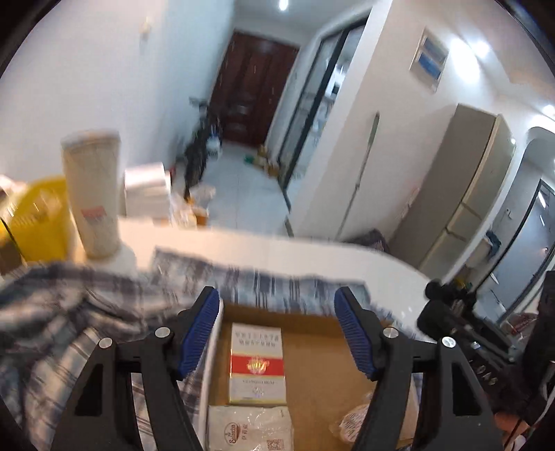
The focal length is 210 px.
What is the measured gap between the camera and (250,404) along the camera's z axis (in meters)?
0.144

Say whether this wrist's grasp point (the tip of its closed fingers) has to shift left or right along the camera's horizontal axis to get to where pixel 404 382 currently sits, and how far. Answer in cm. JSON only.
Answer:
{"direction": "right", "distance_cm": 4.0}

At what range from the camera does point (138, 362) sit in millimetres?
55

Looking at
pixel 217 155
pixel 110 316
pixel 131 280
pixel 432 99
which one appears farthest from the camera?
pixel 217 155

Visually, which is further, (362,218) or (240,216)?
(240,216)

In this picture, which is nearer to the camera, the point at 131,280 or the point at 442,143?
the point at 131,280

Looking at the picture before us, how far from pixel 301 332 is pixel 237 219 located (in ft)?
5.270

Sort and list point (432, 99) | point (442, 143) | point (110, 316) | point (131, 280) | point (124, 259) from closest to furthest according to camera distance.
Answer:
point (110, 316) → point (131, 280) → point (124, 259) → point (432, 99) → point (442, 143)

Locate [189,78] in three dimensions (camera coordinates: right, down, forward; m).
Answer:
(-0.860, -1.520, 1.543)

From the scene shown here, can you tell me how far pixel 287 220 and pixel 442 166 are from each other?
4.809ft

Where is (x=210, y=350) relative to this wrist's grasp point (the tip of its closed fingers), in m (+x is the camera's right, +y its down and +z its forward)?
(-0.058, 0.067, 0.030)

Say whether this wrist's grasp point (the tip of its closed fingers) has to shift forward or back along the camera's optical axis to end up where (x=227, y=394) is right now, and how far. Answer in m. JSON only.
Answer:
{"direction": "forward", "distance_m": 0.021}

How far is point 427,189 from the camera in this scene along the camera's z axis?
1.453m

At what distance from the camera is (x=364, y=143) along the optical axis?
1.260 meters

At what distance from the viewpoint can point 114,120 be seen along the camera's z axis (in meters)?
0.671

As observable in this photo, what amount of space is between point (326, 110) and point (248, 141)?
1.947 meters

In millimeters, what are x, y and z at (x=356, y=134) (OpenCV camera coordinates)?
(521, -652, 1219)

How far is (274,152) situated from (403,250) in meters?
2.323

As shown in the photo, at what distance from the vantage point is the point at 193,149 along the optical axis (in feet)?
6.472

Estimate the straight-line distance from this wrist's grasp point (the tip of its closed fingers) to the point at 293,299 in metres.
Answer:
0.180

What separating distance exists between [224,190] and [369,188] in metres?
1.405

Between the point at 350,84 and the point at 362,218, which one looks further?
the point at 362,218

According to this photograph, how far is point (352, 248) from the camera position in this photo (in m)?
0.485

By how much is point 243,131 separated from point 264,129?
15.13 inches

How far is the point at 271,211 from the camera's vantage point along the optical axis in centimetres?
208.9

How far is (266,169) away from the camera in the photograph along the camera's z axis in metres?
2.874

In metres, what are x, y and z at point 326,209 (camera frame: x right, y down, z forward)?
(0.364, -0.178, 1.529)
